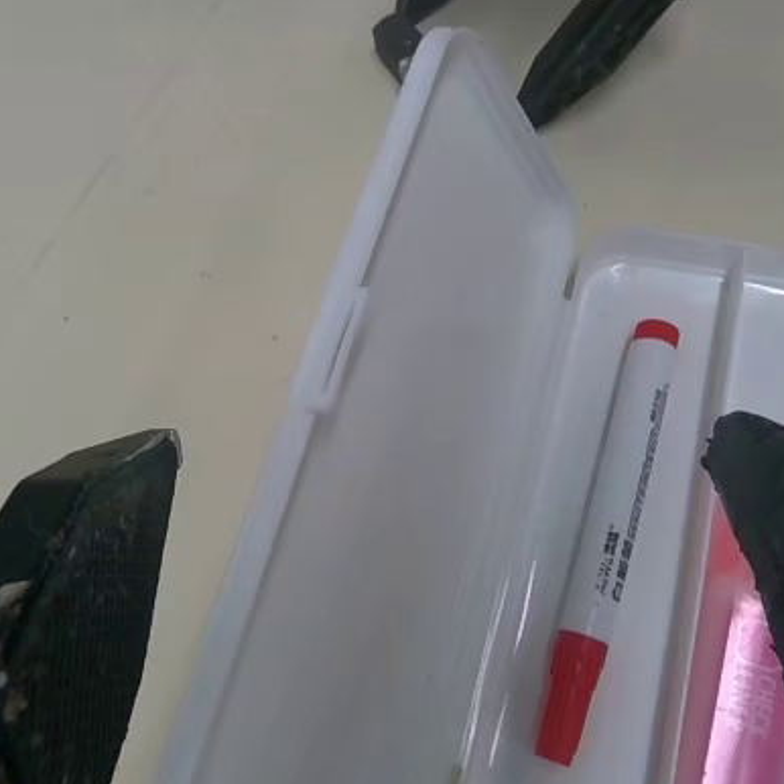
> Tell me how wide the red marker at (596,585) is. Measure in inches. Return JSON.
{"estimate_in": 0.5}
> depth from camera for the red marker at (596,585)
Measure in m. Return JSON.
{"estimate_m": 0.203}
